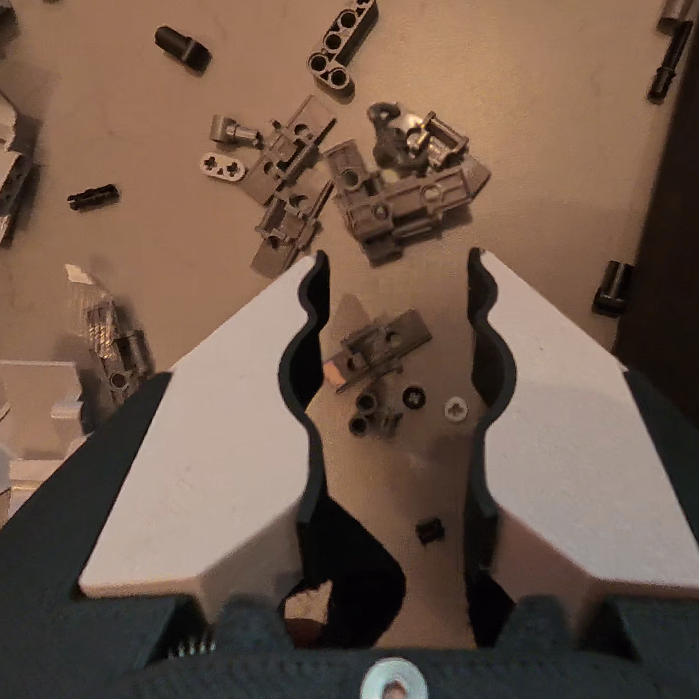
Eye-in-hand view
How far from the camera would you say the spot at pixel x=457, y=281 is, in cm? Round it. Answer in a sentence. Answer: Looking through the camera, the spot at pixel x=457, y=281 is about 18cm away.
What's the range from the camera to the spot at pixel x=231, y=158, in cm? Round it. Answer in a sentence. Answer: The spot at pixel x=231, y=158 has a depth from the camera of 18cm.
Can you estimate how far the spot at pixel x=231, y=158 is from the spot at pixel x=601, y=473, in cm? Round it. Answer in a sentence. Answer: From the spot at pixel x=601, y=473 to the spot at pixel x=231, y=158 it is 16cm.
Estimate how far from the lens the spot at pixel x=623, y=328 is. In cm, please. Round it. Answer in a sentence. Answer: In camera coordinates, the spot at pixel x=623, y=328 has a depth of 16cm.
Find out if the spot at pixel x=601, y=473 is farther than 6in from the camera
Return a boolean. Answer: False
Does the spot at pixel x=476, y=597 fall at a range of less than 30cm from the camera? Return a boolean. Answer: True
